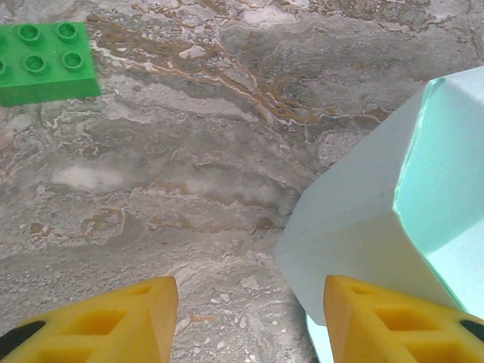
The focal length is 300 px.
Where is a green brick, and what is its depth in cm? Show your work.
Location: (45, 60)
Edges: (45, 24), (50, 101)
Span in the image = √((50 - 45)² + (101 - 24)²) = 77 px
True span ≈ 3.7 cm
Distance = focal length × true span / span in the image = 300 × 3.7 / 77 = 14.4 cm
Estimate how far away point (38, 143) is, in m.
0.152
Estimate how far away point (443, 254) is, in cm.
16.8
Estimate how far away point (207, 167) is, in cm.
17.3
